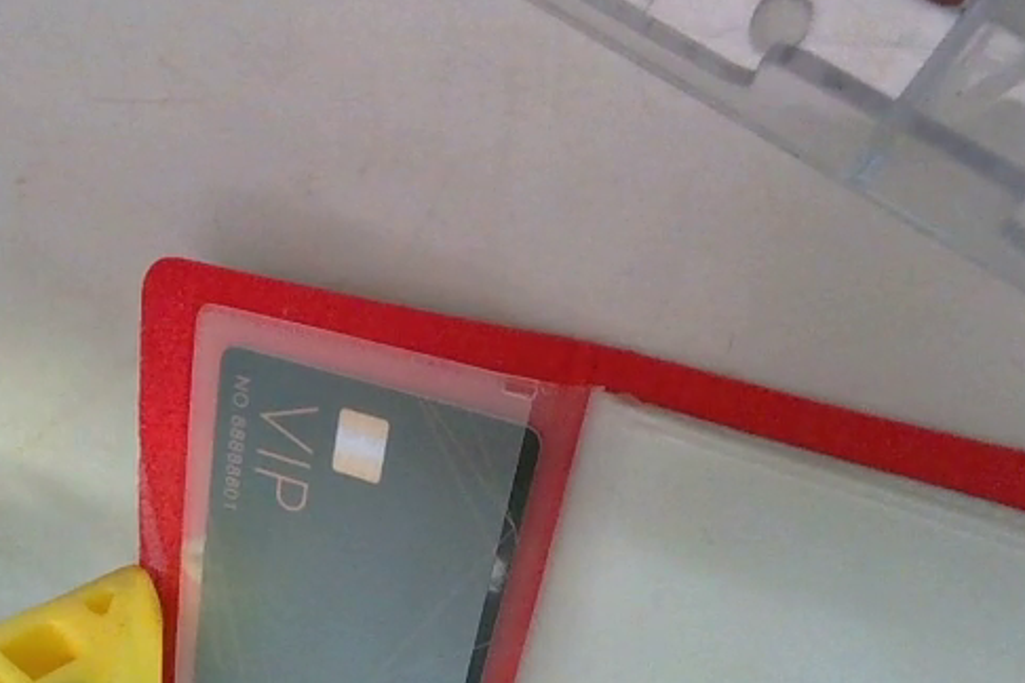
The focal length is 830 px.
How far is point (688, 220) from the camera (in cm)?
11.3
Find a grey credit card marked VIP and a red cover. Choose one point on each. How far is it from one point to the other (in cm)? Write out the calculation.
Grey credit card marked VIP: pixel (368, 502), depth ≈ 13.5 cm
Red cover: pixel (1015, 477), depth ≈ 10.1 cm
Difference in the image plane ≈ 8.1 cm
Depth difference = 13.5 - 10.1 = 3.4 cm
Distance = √(difference in the image plane² + depth difference²) = √(8.1² + 3.4²) = 8.8 cm
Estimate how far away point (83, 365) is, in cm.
17.6
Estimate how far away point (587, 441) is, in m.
0.127
